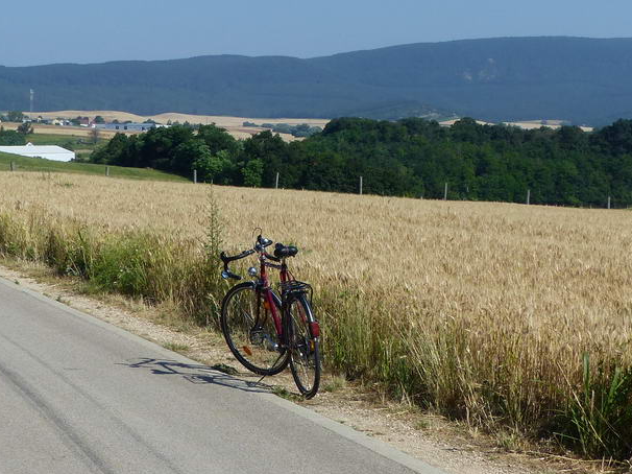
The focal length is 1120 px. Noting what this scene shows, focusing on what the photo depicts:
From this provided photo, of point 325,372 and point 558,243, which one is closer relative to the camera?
point 325,372

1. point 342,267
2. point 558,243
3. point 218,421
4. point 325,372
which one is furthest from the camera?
point 558,243

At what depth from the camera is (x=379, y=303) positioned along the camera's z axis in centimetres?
1043

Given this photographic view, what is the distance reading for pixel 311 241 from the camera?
754 inches

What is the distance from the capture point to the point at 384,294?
35.0 ft

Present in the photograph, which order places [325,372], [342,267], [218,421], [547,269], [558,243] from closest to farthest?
[218,421] < [325,372] < [342,267] < [547,269] < [558,243]

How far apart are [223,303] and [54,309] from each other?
3713mm

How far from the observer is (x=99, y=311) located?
1376 centimetres

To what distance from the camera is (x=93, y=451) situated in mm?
7365

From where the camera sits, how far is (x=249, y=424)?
8.30m

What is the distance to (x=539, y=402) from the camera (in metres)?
8.25

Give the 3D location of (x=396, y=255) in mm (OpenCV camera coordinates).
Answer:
(1112, 247, 15612)

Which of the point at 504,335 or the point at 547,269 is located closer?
the point at 504,335

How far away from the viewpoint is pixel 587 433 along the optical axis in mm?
7702

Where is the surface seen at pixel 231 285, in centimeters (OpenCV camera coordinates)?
(-99, 56, 1295)

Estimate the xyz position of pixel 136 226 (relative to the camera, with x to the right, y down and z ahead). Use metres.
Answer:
(-3.11, -0.19, 19.16)

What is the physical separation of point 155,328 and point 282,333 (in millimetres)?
3268

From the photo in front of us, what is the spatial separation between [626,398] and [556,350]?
27.9 inches

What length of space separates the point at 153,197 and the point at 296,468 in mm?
32813

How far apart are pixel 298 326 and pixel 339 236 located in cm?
1083

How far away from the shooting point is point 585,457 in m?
7.63

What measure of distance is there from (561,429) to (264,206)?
95.4 ft

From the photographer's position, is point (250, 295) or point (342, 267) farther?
point (342, 267)
